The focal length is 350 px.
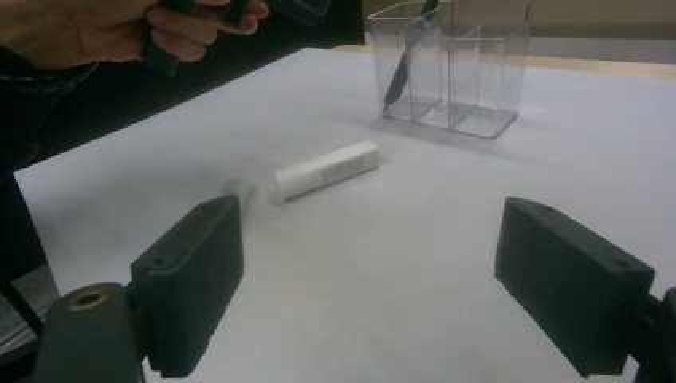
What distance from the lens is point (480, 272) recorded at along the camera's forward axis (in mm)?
198

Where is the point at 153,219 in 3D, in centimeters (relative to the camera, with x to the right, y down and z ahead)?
(-16.0, 2.4, 30.0)

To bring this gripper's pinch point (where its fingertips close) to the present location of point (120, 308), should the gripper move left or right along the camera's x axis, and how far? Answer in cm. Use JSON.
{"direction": "left", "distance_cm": 4.5}

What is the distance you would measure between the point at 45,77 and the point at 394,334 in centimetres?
29.9

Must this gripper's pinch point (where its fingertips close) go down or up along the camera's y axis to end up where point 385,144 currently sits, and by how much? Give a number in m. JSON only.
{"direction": "up", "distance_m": 0.051}

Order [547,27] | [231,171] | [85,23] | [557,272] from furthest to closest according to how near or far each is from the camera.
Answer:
[547,27] → [231,171] → [85,23] → [557,272]

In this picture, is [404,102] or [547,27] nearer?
[404,102]

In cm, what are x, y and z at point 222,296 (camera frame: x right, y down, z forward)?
(-2.7, 2.5, 8.2)

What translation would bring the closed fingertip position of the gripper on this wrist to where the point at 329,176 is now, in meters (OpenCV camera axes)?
(-0.016, -0.019, 0.173)

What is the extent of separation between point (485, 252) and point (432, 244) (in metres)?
0.031

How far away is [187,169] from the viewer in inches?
14.22

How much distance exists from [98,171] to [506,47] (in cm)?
43.3

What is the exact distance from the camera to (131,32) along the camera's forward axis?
9.94 inches

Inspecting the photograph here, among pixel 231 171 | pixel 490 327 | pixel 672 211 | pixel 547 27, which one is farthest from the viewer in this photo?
pixel 547 27

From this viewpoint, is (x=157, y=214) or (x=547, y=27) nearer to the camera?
(x=157, y=214)

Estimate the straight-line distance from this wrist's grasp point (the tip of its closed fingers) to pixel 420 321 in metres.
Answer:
0.098

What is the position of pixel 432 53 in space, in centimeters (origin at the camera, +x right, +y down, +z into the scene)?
(8.1, -11.7, 29.4)

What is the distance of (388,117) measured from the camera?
1.227 ft

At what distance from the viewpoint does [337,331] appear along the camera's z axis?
185 millimetres

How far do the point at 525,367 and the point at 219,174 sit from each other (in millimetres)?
291

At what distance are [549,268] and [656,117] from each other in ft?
1.022

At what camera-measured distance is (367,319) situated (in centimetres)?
18.7

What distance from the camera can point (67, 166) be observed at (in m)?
0.421

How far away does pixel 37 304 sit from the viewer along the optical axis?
1.165m

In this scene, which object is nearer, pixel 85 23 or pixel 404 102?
pixel 85 23

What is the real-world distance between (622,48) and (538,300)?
171.9 cm

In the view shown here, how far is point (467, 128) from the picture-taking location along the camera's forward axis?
1.029 ft
